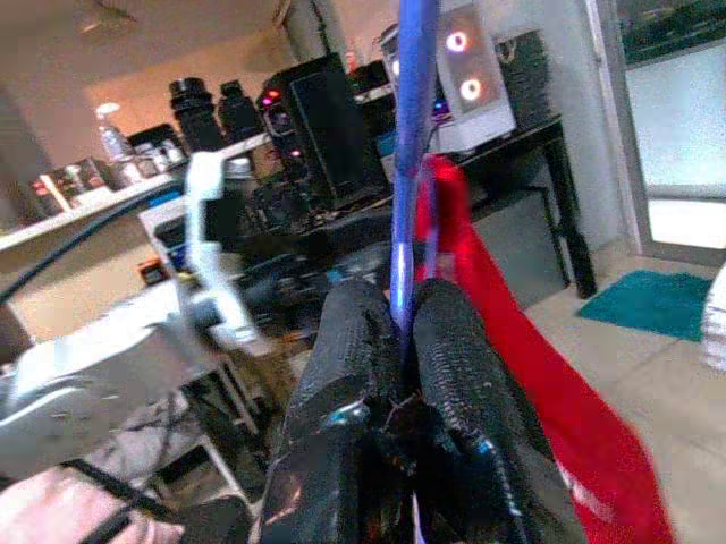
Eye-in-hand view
camera depth of the surface at [197, 189] ... 226 mm
the surface at [158, 373] vs the surface at [464, 298] closest ... the surface at [464, 298]
the surface at [288, 273] camera distance ... 252 mm
